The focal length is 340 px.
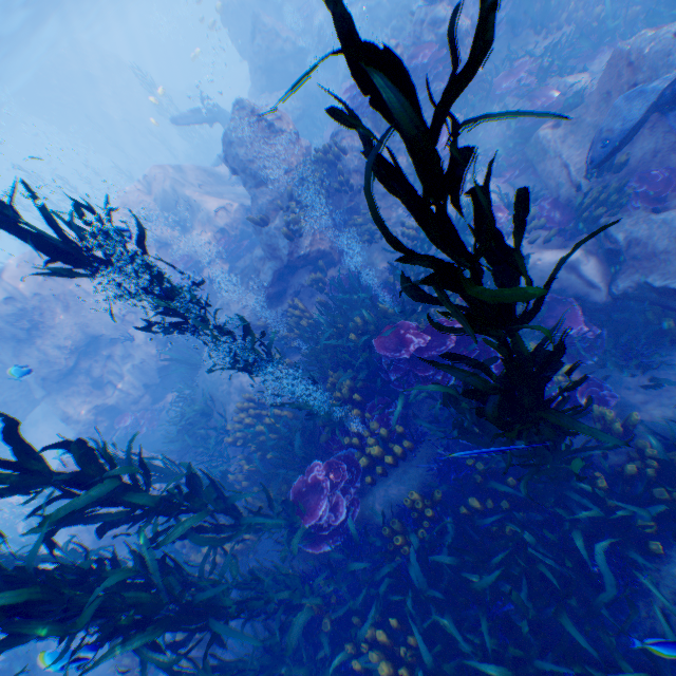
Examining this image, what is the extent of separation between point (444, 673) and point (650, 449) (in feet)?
13.6

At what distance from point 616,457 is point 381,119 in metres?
9.23

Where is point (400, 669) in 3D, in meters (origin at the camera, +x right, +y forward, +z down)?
(0.81, 4.38, 4.29)

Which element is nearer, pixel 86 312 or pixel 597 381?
pixel 597 381

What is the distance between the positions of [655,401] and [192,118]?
23.7 meters

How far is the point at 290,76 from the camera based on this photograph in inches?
760

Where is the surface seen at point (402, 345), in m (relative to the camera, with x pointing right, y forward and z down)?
(1.18, 6.16, 0.14)

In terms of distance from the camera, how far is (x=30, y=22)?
24.0 m

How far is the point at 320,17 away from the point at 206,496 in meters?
23.0

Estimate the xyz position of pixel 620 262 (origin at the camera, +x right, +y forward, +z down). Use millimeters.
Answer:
(5391, 6449, -1441)

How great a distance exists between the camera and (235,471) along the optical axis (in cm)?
852

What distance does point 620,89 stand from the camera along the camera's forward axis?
648cm

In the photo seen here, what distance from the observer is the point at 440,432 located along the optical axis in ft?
21.1

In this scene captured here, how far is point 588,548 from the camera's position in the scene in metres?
4.39

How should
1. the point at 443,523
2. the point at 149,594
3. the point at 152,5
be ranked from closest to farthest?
1. the point at 149,594
2. the point at 443,523
3. the point at 152,5

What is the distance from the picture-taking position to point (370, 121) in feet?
30.1

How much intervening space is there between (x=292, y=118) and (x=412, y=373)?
52.4 ft

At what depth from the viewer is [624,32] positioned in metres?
8.86

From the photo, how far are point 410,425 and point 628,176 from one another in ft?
21.5

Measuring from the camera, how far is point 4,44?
23453mm

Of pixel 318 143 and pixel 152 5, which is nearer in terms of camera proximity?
pixel 318 143

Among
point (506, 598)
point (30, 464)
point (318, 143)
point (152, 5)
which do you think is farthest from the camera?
point (152, 5)

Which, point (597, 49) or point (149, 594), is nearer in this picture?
point (149, 594)
